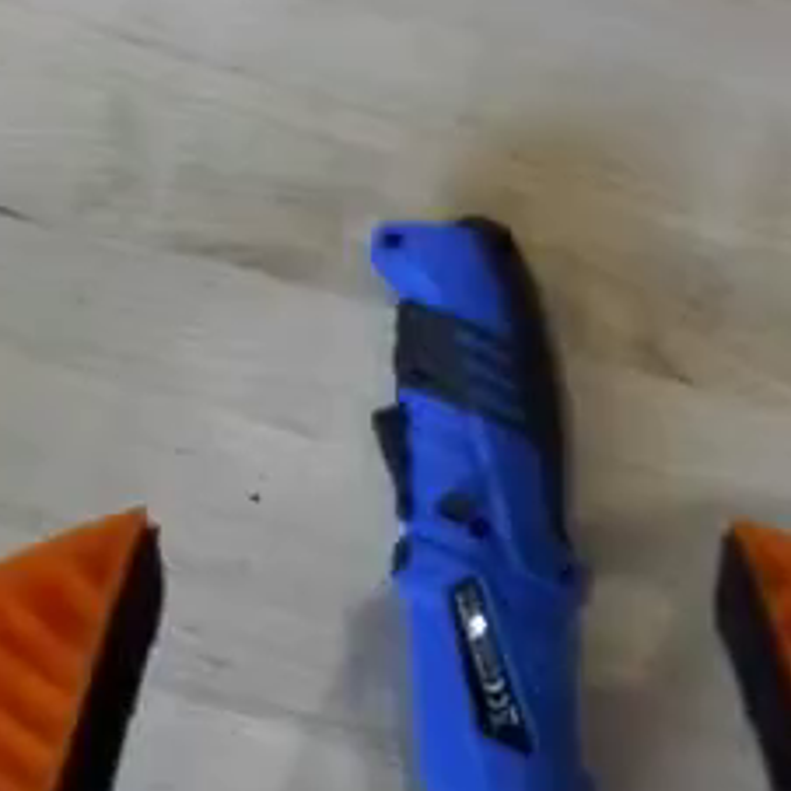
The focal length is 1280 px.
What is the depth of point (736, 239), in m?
0.400
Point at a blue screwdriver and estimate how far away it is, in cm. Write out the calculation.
Position in the image: (488, 575)
Opposite edges: (406, 614), (583, 592)
Span in pixels = √((583 - 406)² + (614 - 592)²) = 178 px
Physical span ≈ 5.1 cm
Depth = focal length · physical span / span in pixels = 1280 · 5.1 / 178 = 36.7 cm
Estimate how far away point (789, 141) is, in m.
0.400
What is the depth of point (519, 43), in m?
0.408
